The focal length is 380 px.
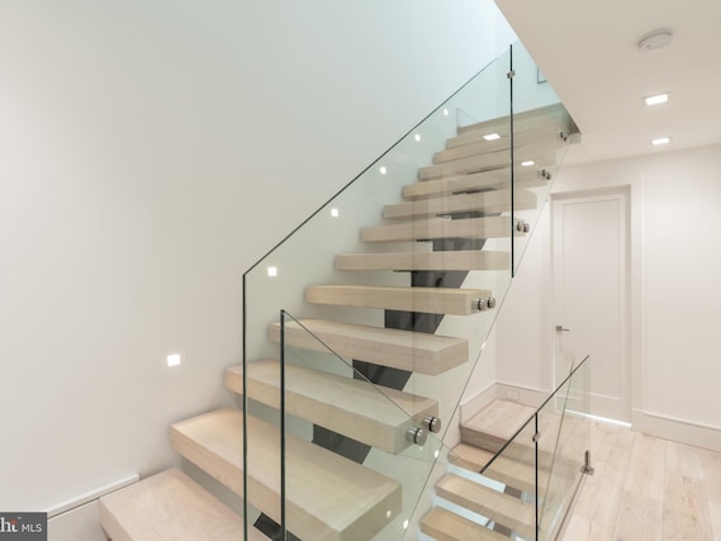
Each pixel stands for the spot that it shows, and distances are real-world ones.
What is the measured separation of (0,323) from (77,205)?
536mm

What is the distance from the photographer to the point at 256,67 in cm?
230

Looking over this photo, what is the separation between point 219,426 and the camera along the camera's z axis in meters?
1.86

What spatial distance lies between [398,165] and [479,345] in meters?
1.28

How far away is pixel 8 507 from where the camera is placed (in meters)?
1.49

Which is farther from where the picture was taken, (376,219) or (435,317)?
(376,219)

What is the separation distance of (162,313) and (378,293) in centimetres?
110

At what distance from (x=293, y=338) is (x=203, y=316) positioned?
2.69 feet

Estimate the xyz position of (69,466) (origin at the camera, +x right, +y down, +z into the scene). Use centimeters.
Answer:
(-122, 82, 161)

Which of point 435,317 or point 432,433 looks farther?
point 435,317

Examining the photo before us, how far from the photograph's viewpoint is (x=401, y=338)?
1.91 metres

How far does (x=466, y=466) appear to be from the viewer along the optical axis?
204cm

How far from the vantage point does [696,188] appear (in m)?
3.35

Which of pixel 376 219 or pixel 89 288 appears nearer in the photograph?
pixel 89 288

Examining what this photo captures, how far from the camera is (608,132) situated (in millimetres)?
3017

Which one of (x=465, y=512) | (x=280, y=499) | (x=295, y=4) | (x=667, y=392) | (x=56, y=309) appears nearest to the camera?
(x=280, y=499)

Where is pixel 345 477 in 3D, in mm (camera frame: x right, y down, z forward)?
(-55, 758, 1402)

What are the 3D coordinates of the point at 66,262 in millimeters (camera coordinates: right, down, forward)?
(-1233, -32, 1616)

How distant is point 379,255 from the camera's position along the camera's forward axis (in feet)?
7.73

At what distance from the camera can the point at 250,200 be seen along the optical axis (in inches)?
87.9

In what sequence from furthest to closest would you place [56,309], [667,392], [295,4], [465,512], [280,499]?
[667,392]
[295,4]
[465,512]
[56,309]
[280,499]

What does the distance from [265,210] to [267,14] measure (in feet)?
3.99

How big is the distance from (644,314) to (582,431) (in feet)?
4.71
